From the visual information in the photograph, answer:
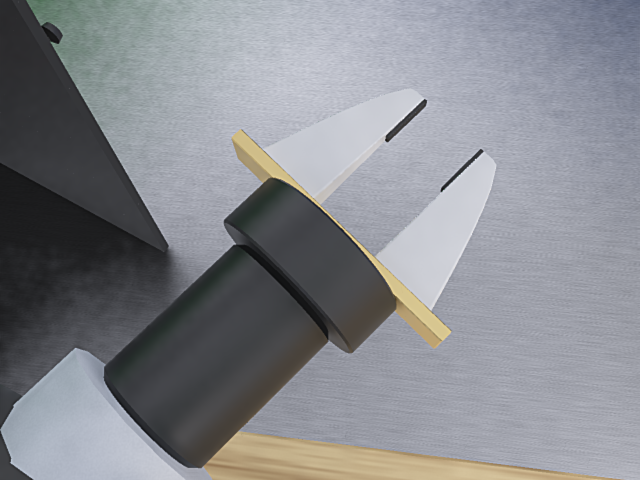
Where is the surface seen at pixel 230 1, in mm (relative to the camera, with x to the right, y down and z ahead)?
(-184, -491, 1619)

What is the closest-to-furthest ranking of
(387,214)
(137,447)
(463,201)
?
(137,447) → (463,201) → (387,214)

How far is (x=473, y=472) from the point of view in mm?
461

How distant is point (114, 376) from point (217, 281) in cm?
5.1

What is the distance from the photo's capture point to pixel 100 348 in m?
1.315

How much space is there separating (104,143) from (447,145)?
2.102ft

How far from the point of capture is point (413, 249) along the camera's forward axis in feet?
1.032

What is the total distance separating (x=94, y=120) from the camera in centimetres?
102.9

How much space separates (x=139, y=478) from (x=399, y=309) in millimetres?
118

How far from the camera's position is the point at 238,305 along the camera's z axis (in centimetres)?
29.0

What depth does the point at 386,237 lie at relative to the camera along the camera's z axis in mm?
1365

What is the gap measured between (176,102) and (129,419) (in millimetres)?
1302

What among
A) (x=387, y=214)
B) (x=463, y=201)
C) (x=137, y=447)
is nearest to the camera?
(x=137, y=447)

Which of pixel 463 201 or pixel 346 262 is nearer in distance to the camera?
pixel 346 262

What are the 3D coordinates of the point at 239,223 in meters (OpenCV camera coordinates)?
(-0.030, -0.006, 0.298)

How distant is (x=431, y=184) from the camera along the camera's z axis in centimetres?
140.3

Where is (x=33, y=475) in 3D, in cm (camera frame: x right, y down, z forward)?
(-9.6, 7.9, 26.5)

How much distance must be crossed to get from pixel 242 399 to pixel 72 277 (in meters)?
1.157

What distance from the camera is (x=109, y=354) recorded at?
4.297 feet

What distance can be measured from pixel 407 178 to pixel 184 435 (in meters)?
1.161

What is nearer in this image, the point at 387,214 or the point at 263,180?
the point at 263,180

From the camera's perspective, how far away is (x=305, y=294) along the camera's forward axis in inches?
11.15
